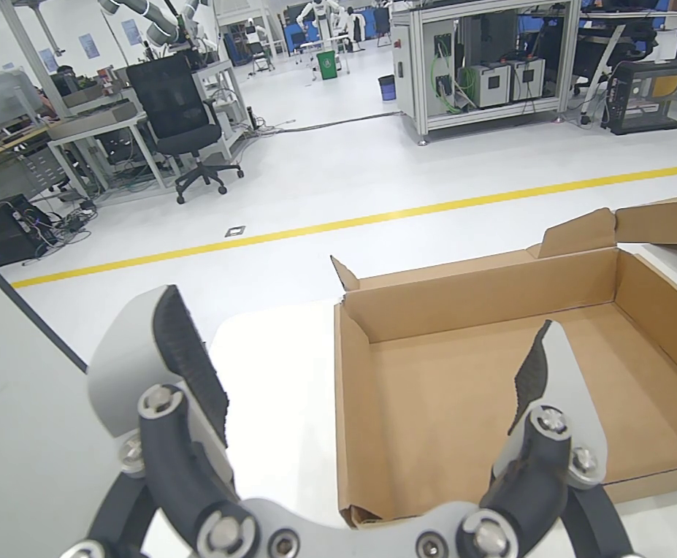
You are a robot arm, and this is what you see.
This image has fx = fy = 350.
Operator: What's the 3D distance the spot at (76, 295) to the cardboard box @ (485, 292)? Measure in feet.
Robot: 8.1 feet.
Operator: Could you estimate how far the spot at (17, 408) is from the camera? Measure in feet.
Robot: 1.4 feet.
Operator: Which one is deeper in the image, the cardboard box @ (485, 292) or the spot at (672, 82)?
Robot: The spot at (672, 82).
